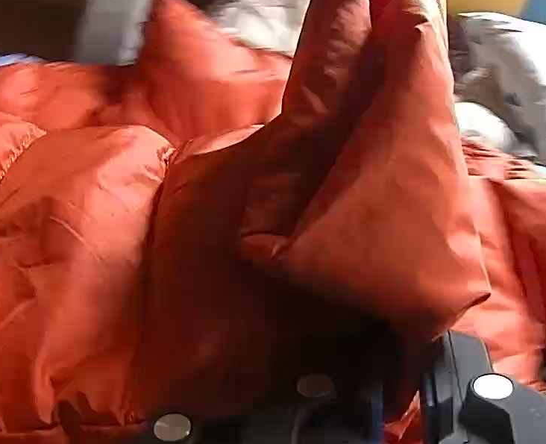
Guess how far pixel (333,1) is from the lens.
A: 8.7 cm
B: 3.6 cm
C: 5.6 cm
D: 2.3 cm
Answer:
A
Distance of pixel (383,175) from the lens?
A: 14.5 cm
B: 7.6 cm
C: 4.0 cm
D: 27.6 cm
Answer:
B
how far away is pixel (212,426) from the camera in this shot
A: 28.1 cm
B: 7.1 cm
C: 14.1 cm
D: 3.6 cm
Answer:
B
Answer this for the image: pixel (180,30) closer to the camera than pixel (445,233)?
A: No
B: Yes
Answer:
A
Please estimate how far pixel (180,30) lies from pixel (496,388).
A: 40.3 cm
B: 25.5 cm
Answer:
B
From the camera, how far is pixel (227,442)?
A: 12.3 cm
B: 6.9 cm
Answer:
B
